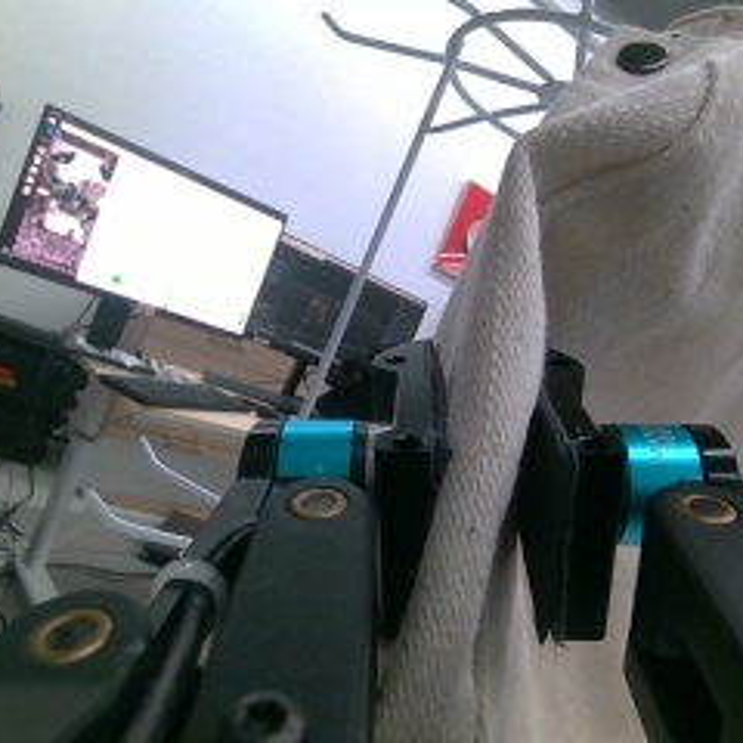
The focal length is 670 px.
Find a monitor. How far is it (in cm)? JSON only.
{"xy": [122, 227], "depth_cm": 158.9}
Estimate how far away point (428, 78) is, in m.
3.254
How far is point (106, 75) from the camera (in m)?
2.659
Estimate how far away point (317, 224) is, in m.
3.154
